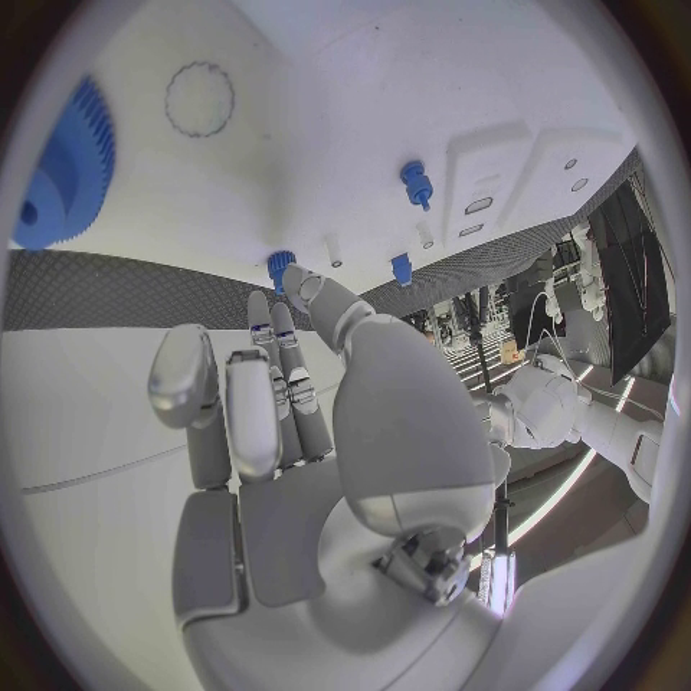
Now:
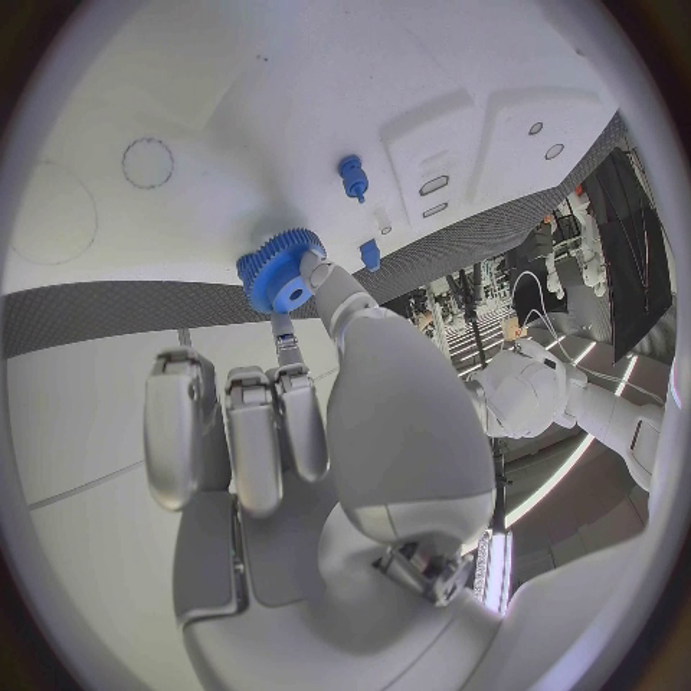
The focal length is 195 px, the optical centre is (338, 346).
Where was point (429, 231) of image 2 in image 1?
[459, 249]
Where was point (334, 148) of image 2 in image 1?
[404, 151]
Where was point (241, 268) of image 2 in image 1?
[273, 266]
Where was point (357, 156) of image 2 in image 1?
[422, 163]
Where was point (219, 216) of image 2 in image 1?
[265, 198]
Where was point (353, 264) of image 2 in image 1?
[380, 276]
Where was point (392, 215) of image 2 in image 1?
[432, 230]
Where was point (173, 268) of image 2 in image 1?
[194, 254]
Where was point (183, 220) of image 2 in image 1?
[222, 193]
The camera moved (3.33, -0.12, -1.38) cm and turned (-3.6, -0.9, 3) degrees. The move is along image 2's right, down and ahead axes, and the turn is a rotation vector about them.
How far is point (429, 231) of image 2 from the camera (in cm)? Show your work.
In image 1: (459, 249)
Lens distortion: too large to triangulate
Depth ~ 21.3 cm
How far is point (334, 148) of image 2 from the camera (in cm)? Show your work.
In image 1: (404, 151)
Lens distortion: too large to triangulate
Depth ~ 8.6 cm
